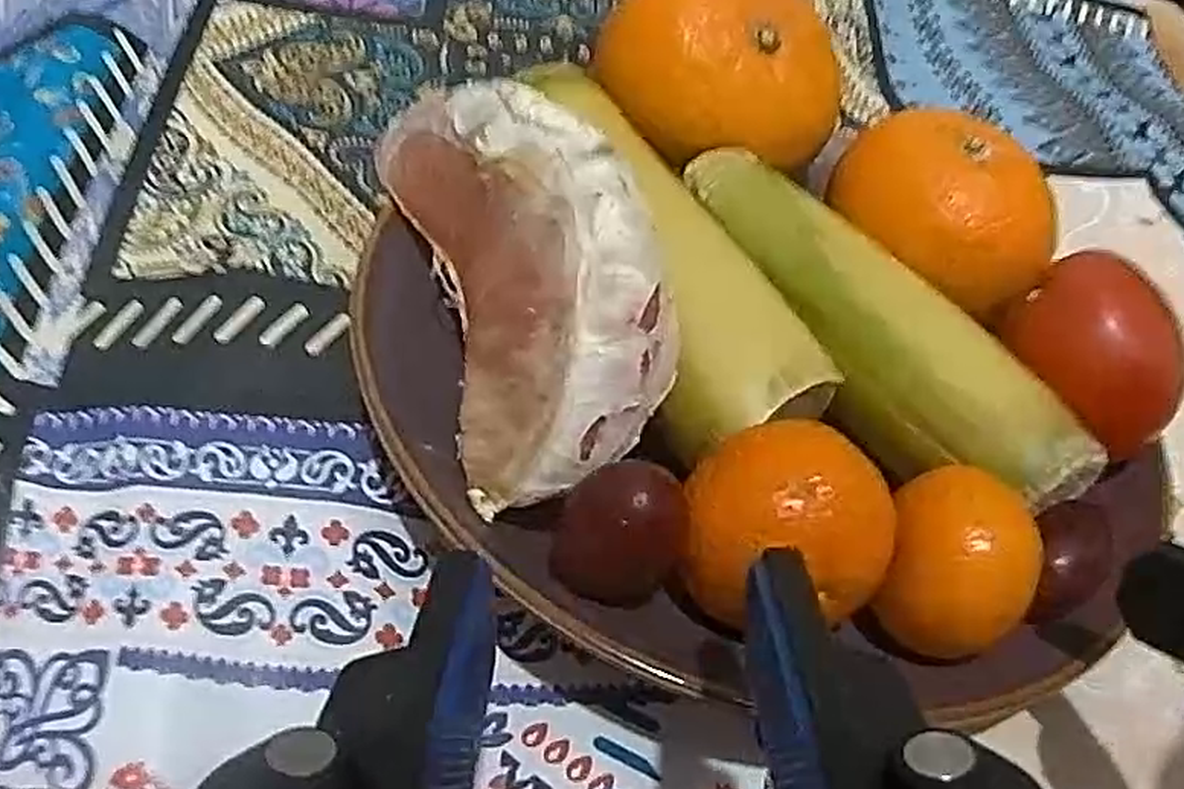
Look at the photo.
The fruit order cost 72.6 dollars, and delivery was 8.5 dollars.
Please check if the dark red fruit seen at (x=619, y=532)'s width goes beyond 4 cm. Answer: no
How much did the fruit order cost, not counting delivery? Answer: The fruit order cost 72.6 dollars.
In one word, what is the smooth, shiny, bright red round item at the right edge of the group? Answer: Tomato
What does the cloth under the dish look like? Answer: It is a colourful patterned cloth with paisley-like swirls, small red flowers and patchwork-style sections.
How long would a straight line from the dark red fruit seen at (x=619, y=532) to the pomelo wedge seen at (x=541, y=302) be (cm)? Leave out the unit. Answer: 4.1
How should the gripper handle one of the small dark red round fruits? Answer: Close on it slowly and with light force so the soft fruit is not crushed.
